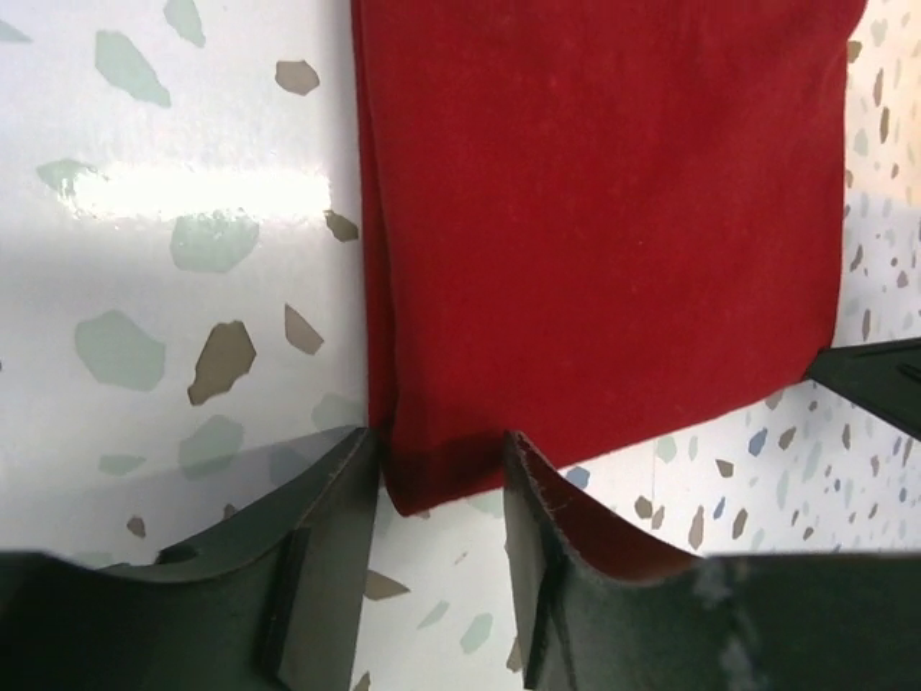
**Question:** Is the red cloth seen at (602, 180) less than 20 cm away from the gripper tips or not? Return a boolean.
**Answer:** True

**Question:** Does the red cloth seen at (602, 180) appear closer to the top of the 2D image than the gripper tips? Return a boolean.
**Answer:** True

